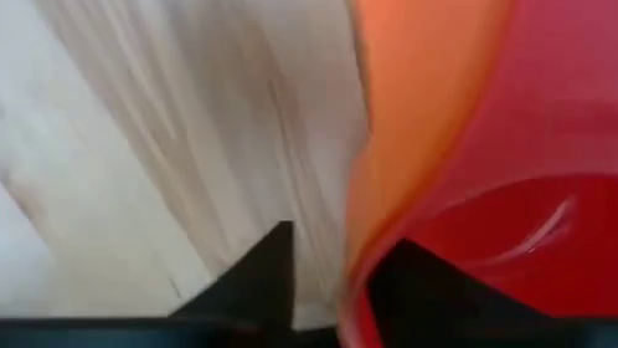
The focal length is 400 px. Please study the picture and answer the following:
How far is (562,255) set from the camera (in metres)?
0.14

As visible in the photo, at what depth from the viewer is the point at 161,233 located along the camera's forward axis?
0.15 metres

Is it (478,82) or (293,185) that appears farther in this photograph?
(293,185)

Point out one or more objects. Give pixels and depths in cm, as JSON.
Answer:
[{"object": "red cup", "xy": [535, 190], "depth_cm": 12.8}]

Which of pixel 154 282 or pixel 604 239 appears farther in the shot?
pixel 154 282

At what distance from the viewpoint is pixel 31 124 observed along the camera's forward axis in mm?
129

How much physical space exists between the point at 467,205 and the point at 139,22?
11.4cm

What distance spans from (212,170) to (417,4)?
0.278ft

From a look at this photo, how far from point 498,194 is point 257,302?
3.71 inches

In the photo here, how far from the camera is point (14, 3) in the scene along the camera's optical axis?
4.33 inches

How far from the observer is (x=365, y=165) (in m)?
0.14

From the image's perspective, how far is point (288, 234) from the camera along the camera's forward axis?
96 millimetres

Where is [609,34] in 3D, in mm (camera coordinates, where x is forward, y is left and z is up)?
(107, -78, 36)

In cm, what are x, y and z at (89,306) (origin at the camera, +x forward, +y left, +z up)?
(17.4, 9.8, -5.9)

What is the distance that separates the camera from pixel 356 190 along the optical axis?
149 mm

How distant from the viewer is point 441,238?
134 millimetres

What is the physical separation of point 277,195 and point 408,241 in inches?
2.67

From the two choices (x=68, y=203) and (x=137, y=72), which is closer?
(x=137, y=72)
